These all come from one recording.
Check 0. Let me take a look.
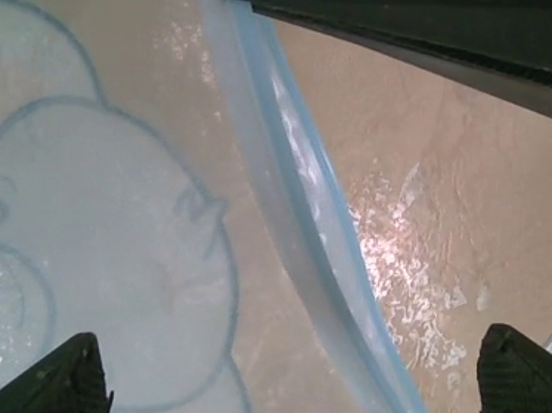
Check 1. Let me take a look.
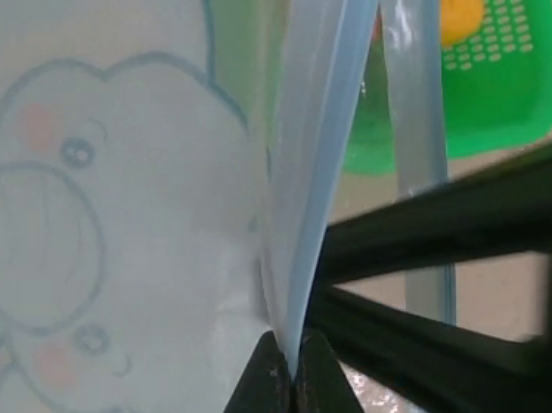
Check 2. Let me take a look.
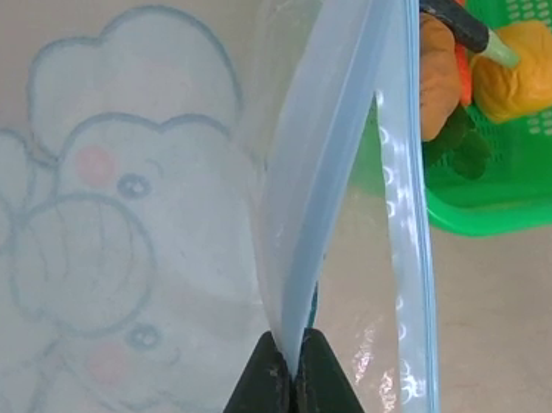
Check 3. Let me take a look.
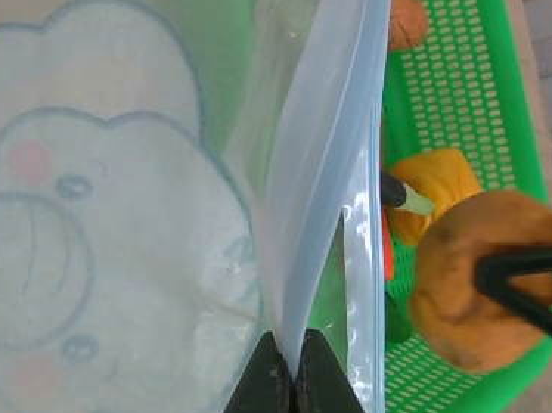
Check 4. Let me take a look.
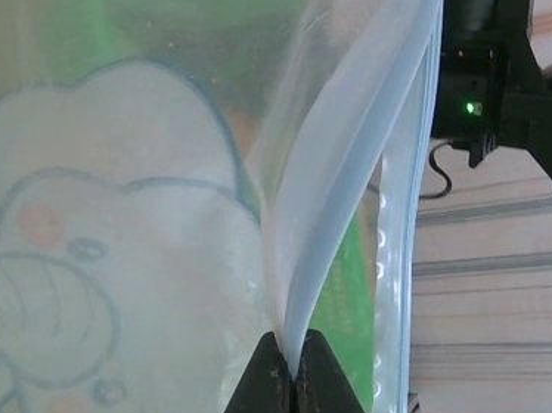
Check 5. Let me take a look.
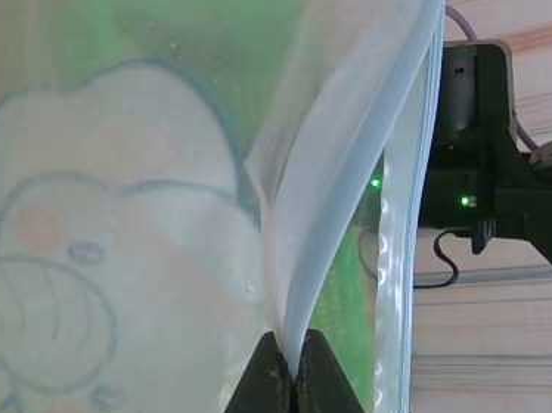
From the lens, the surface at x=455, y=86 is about 13.6 inches away.
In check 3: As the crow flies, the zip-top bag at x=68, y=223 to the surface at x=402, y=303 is 10.0 inches.
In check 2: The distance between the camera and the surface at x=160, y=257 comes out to 12.6 inches.
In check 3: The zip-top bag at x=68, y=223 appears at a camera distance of 12.2 inches.
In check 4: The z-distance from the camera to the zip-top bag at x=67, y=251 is 11.9 inches.
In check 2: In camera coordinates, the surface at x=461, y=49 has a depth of 16.1 inches.
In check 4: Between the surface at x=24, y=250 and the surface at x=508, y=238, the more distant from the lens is the surface at x=508, y=238.
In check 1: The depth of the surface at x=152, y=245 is 12.6 inches.
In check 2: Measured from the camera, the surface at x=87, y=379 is 11.9 inches away.
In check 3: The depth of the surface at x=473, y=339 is 10.5 inches.
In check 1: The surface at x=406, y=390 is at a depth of 4.7 inches.
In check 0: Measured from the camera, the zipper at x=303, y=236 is 9.7 inches away.
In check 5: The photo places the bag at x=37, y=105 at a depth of 11.9 inches.
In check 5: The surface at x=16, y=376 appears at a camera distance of 11.5 inches.
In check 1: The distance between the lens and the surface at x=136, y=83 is 12.8 inches.
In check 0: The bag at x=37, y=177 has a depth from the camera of 8.7 inches.
